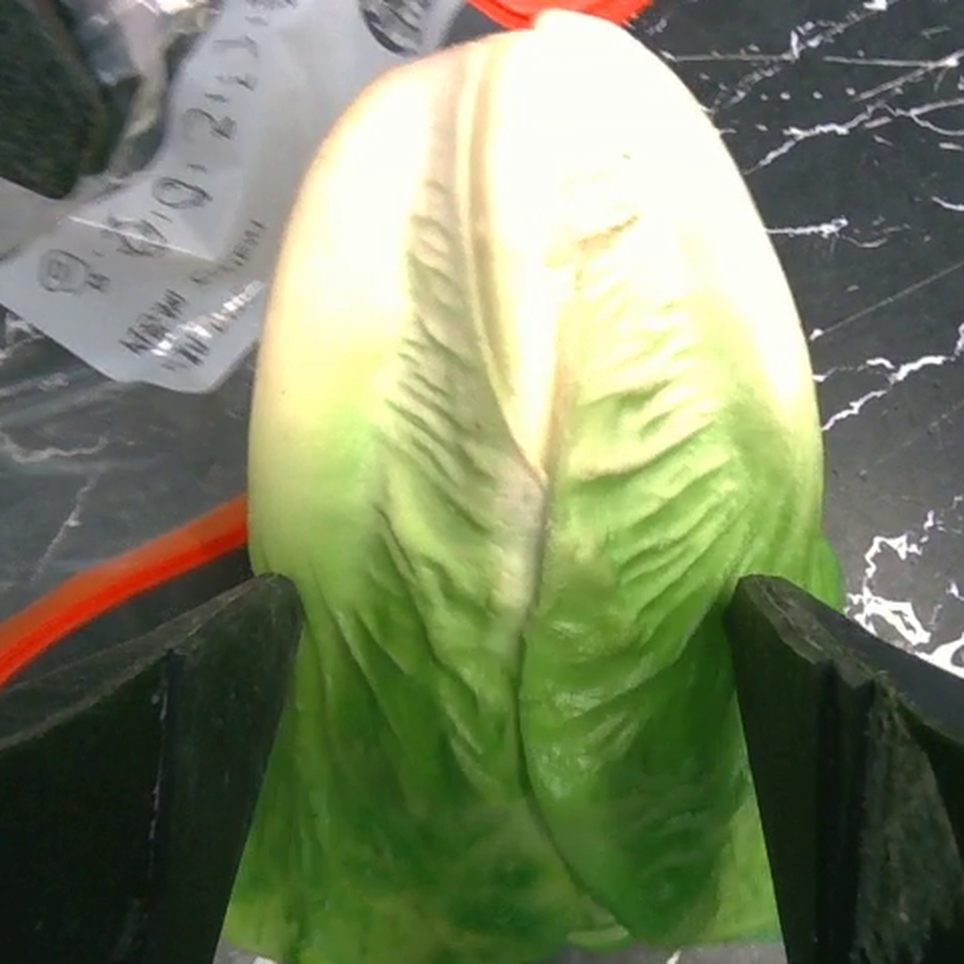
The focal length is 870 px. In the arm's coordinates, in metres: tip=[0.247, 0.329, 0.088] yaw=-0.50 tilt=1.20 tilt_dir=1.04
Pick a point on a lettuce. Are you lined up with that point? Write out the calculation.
Lettuce: pixel (531, 402)
Spot straight below the gripper: (511, 591)
Gap right in the picture ≈ 0.001 m
Gap up in the picture ≈ 0.022 m
Picture right, in the arm's axes = (cos(yaw), sin(yaw)) = (cos(-0.50), sin(-0.50)) = (0.878, -0.479)
Picture up, in the arm's axes = (-sin(yaw), cos(yaw)) = (0.479, 0.878)
Move = gap right * picture right + gap up * picture up = 0.001 * (0.878, -0.479) + 0.022 * (0.479, 0.878) = (0.011, 0.019) m
New position = tip + move = (0.247, 0.329) + (0.011, 0.019) = (0.258, 0.348) m
Length of the move = sqrt(0.011^2 + 0.019^2) = 0.022 m
Lined up (within 0.02 m)? 0.022 >= 0.02, so no
